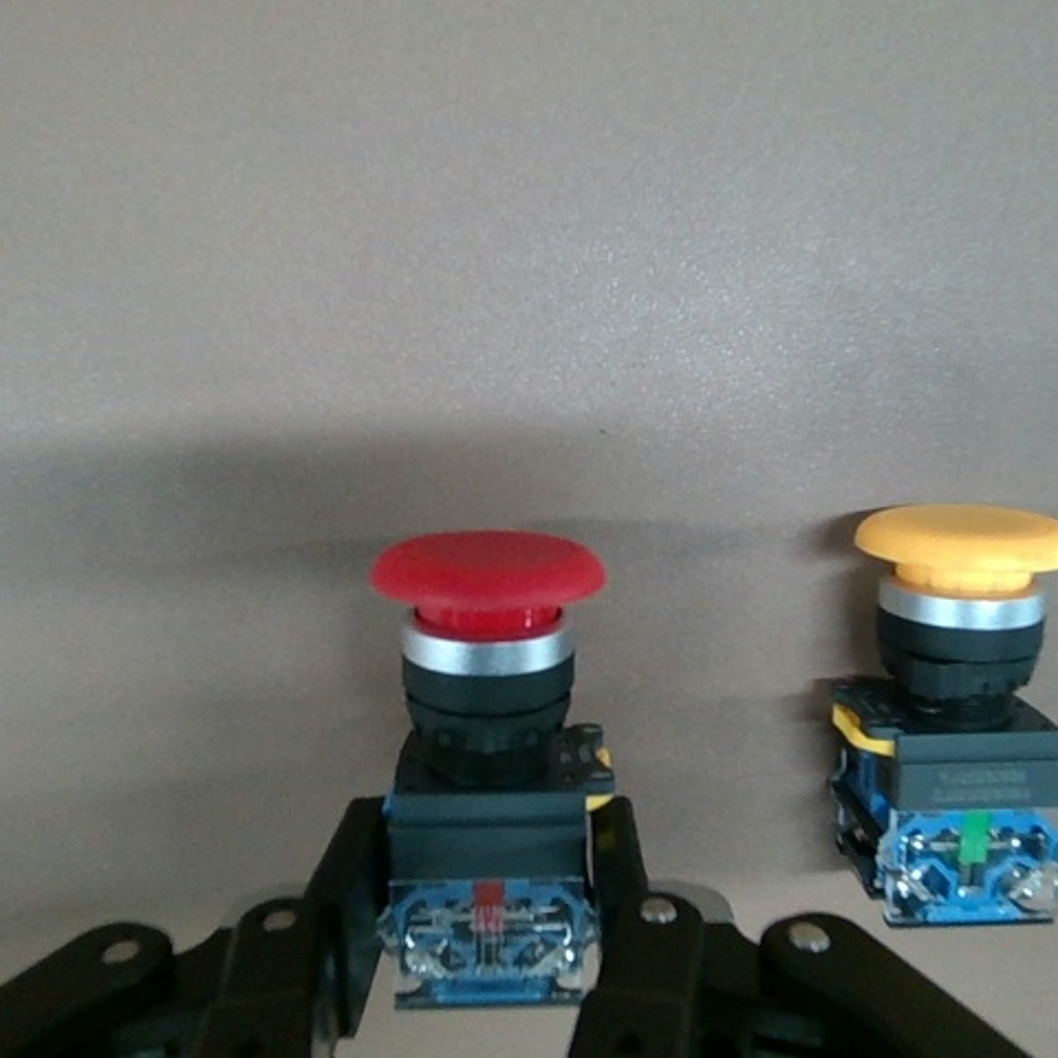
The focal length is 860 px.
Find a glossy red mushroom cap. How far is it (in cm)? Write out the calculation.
Pixel: (488, 569)
Edge pixels: (375, 586), (600, 586)
Apparent size = 600 - 375 = 225 px
Actual size ~ 3.6 cm
Depth = focal length * actual size / apparent size = 860 * 3.6 / 225 = 13.8 cm
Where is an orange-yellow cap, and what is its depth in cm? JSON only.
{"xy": [968, 543], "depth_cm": 15.0}
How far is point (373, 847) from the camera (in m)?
0.142
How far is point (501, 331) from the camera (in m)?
0.170
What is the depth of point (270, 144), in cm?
16.4
